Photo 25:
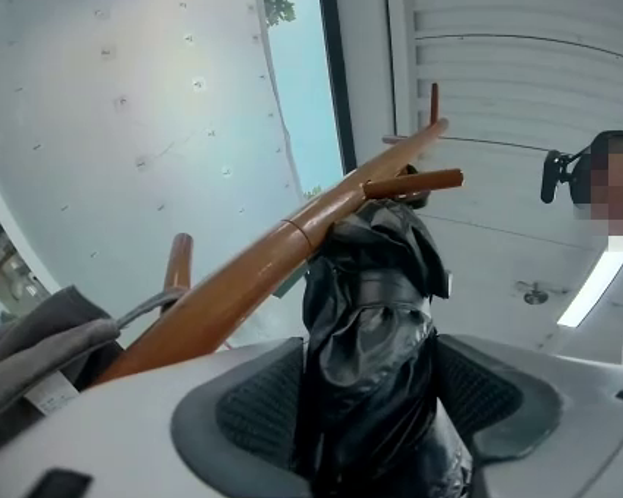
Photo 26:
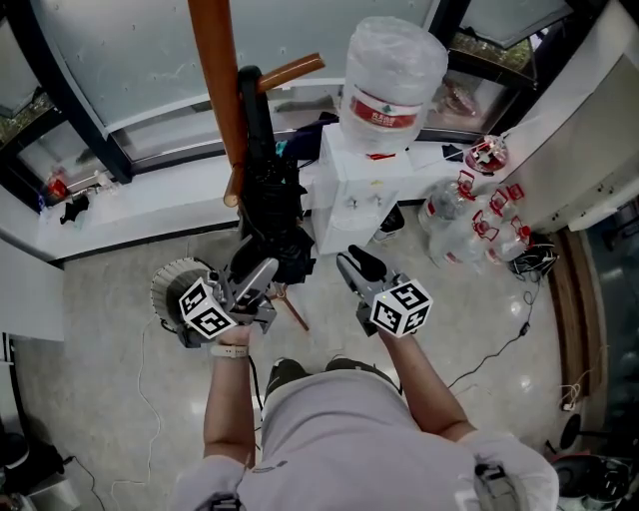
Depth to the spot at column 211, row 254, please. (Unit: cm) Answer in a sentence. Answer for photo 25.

Looking through the camera, the spot at column 211, row 254 is about 102 cm away.

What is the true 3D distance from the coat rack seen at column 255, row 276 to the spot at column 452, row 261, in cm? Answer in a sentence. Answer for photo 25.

Measured point to point, the coat rack seen at column 255, row 276 and the spot at column 452, row 261 are 219 cm apart.

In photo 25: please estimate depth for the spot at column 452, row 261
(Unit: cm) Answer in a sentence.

The spot at column 452, row 261 lies at roughly 184 cm from the camera.

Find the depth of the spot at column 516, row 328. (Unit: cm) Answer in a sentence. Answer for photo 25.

From where the picture was taken, the spot at column 516, row 328 is about 173 cm away.

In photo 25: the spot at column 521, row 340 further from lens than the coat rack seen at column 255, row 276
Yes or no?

yes

